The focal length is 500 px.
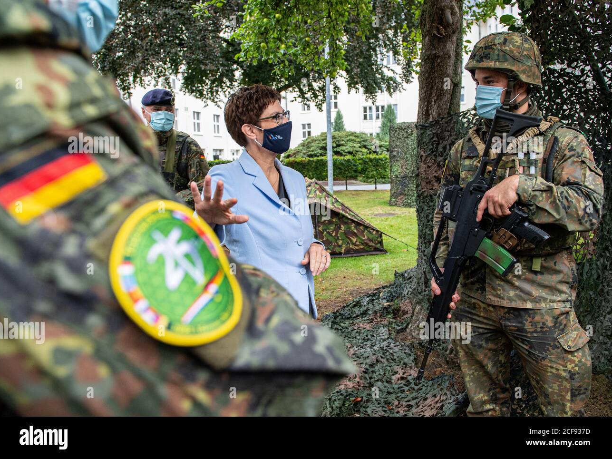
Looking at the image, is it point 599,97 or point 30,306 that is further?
point 599,97

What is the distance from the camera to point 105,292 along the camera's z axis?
0.67m

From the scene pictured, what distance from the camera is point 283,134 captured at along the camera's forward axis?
2.77 meters

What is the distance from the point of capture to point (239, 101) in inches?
111

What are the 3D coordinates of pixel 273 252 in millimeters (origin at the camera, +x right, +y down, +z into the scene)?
(-168, 119, 2537)

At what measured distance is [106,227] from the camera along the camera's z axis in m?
0.69

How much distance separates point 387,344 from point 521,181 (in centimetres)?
251

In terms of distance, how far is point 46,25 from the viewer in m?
0.68

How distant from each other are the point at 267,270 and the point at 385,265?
5742mm

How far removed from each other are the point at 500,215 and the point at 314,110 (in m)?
46.9

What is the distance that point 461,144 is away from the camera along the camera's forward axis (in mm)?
3006

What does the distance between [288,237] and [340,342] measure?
170 centimetres

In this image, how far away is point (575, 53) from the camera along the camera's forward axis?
11.0ft

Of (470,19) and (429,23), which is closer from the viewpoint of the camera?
(429,23)

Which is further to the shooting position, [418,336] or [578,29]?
[418,336]

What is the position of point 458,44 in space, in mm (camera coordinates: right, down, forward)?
(1432, -1736, 4664)

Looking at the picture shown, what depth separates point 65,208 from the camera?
675 millimetres

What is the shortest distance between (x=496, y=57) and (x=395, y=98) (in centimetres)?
4762

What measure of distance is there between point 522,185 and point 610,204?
145 cm

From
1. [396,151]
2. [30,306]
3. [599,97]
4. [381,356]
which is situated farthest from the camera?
[396,151]

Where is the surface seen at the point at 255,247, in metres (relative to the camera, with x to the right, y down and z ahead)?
(-0.26, 0.09, 2.49)

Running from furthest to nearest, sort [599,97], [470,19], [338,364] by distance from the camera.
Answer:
[470,19]
[599,97]
[338,364]

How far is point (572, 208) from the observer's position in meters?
2.36
